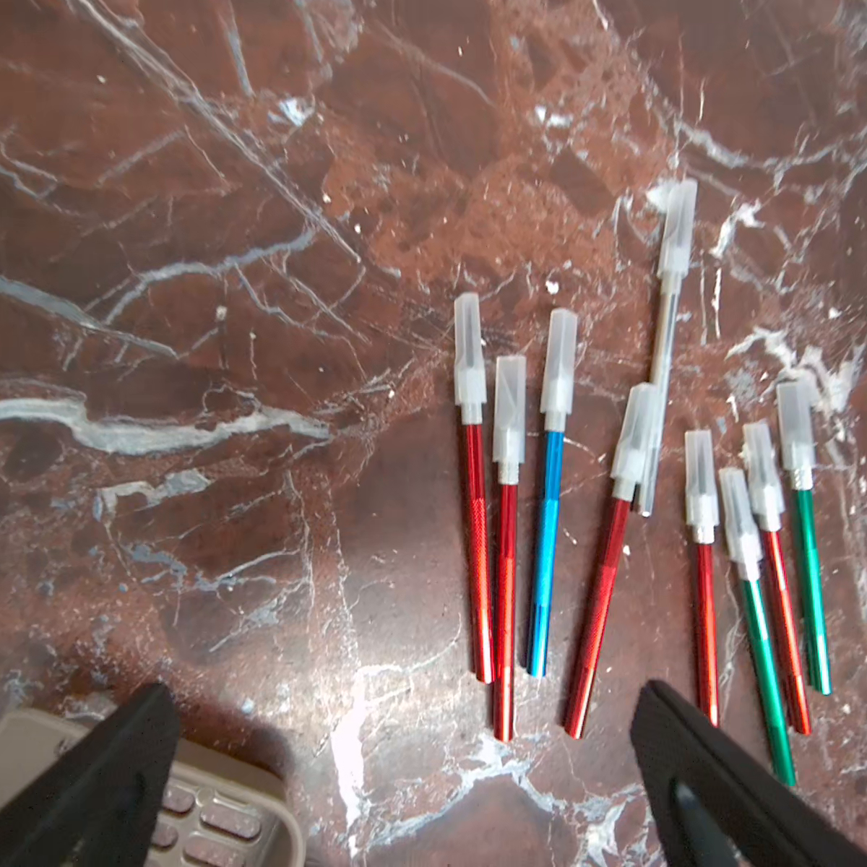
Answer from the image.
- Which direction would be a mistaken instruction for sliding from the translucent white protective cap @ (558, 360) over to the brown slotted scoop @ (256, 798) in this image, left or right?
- right
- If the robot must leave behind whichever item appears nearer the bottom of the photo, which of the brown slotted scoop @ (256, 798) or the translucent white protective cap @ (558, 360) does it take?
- the translucent white protective cap
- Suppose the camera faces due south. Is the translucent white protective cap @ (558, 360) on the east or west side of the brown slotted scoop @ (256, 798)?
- west
